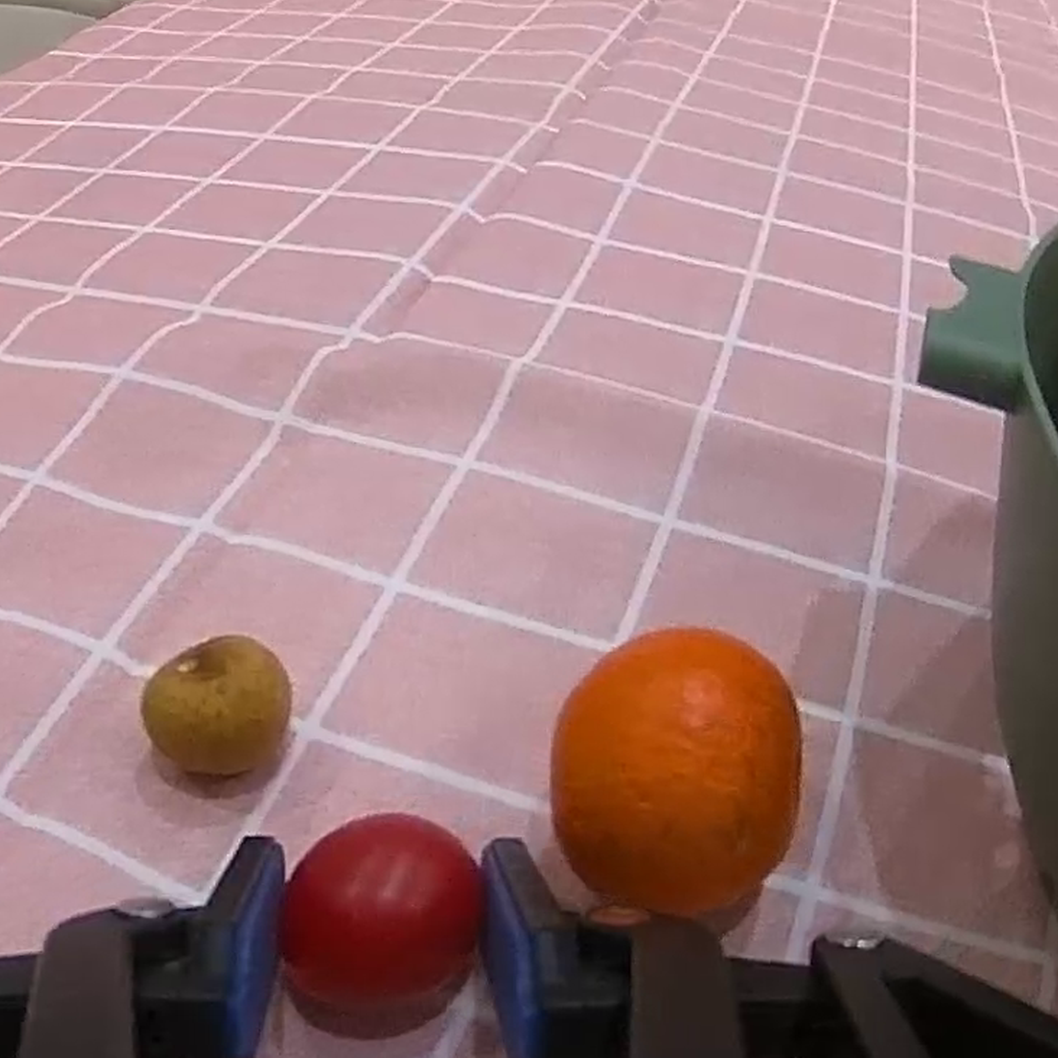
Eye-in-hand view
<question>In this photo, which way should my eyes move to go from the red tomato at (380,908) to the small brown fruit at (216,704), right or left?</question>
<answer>left</answer>
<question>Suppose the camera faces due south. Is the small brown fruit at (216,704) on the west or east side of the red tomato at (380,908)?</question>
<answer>east</answer>
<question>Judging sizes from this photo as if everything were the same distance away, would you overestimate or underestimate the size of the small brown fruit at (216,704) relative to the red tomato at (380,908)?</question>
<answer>underestimate</answer>
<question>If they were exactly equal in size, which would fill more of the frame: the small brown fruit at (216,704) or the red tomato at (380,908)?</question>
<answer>the red tomato</answer>
